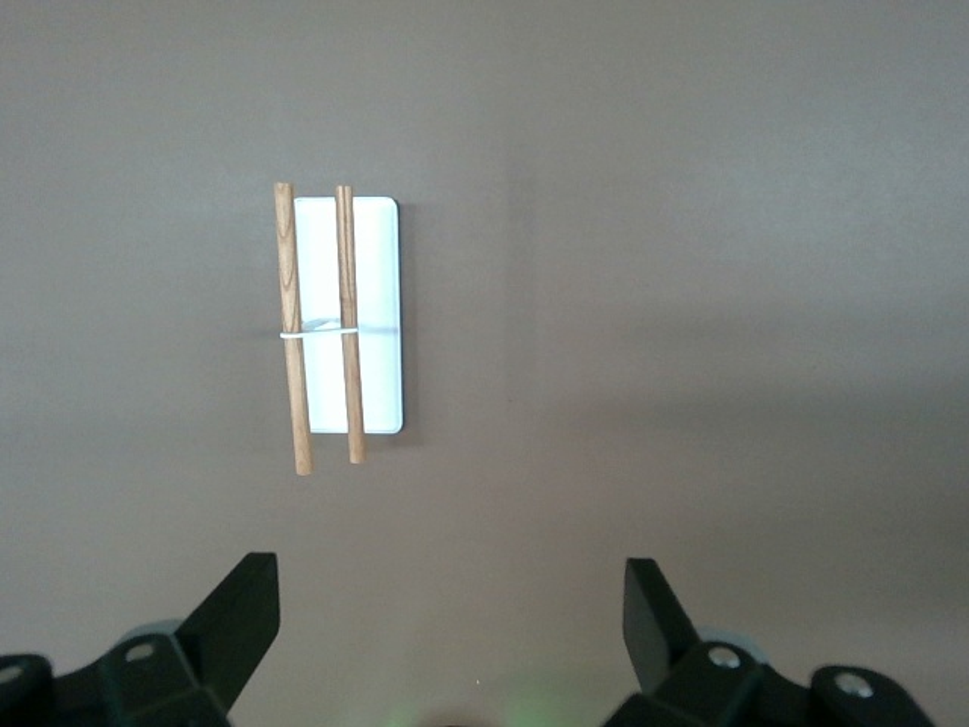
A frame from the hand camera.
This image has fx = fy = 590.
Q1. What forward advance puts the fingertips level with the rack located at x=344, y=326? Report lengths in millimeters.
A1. 342 millimeters.

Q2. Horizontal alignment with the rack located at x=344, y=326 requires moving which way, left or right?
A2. Left.

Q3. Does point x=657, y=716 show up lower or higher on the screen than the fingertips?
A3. Lower.

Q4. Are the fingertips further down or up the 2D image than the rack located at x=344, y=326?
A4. Down.

